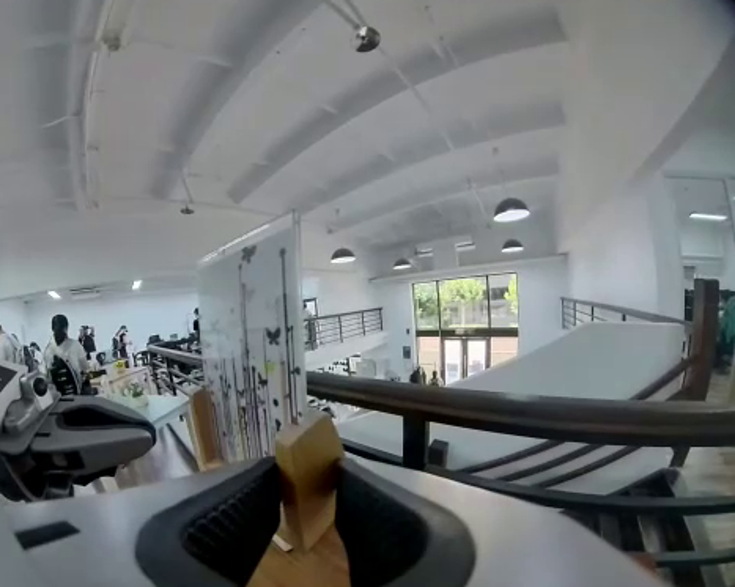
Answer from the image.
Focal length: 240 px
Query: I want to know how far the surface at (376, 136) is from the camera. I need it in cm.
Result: 350.0
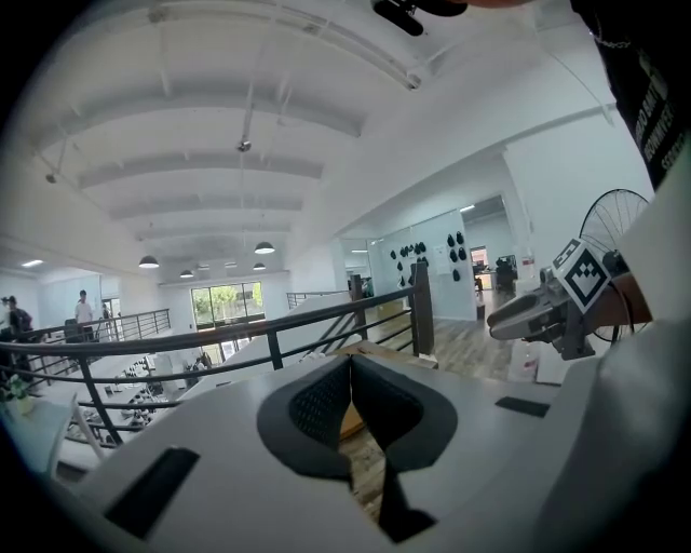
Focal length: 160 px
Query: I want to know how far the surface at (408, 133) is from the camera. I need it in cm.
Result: 156.5
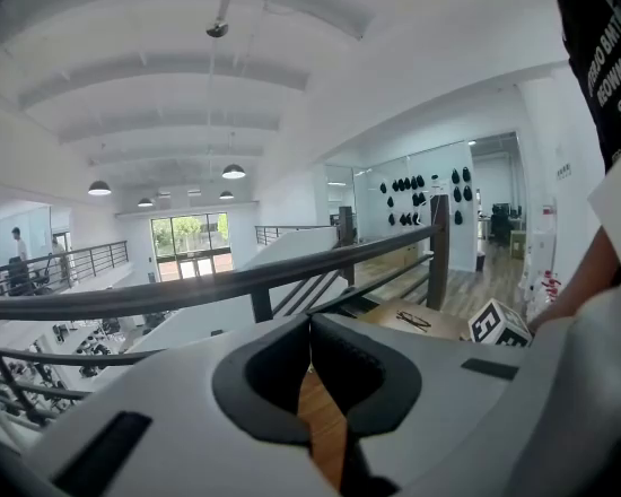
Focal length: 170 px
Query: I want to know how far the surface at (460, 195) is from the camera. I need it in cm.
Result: 239.7
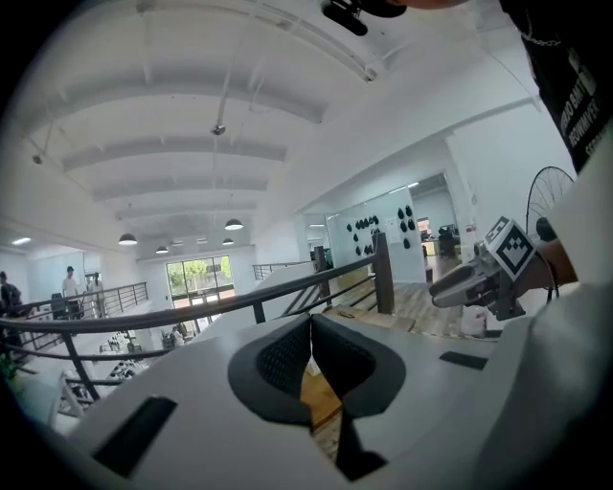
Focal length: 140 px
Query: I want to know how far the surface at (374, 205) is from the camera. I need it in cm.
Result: 371.5
